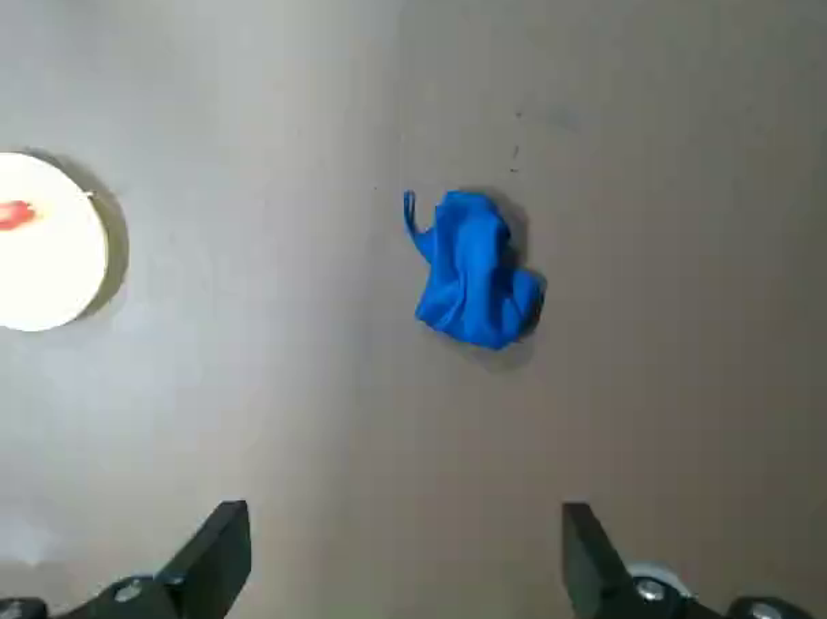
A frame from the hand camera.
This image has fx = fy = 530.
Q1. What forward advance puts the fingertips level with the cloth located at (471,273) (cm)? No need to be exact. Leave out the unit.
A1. 37

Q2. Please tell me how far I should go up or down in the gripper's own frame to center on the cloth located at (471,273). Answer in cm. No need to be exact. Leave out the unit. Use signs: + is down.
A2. -6

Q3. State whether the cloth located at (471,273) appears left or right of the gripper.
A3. right

